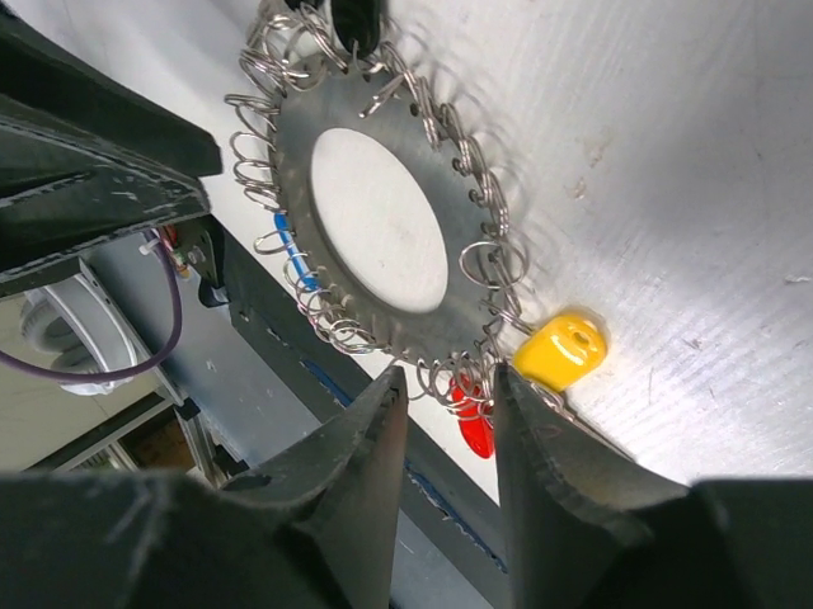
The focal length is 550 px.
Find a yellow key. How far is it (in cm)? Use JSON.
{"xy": [559, 354], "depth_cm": 18.6}
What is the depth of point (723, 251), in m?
0.136
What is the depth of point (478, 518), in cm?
32.2
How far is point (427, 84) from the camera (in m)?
0.174
